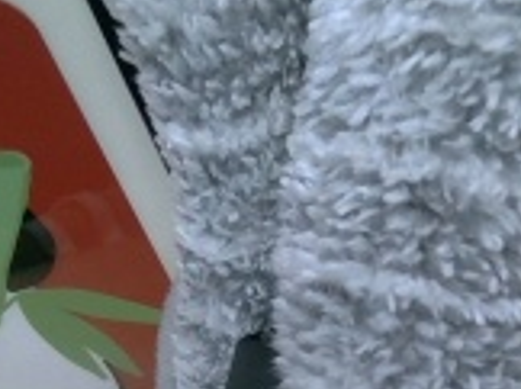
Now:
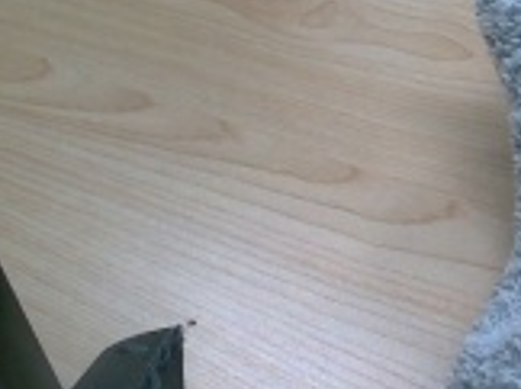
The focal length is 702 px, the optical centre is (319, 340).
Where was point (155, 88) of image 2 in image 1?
hidden
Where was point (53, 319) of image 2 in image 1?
out of view
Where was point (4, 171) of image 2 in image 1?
hidden
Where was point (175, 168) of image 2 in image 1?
out of view
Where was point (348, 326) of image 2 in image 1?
out of view
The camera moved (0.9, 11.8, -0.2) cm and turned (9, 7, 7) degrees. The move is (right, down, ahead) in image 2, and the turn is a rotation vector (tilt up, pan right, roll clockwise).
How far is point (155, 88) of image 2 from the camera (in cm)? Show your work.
Match in image 1: hidden, so can't triangulate
Depth by eye ≈ 24.9 cm
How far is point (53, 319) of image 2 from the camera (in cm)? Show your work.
Match in image 1: out of view, so can't triangulate
Depth by eye ≈ 21.6 cm
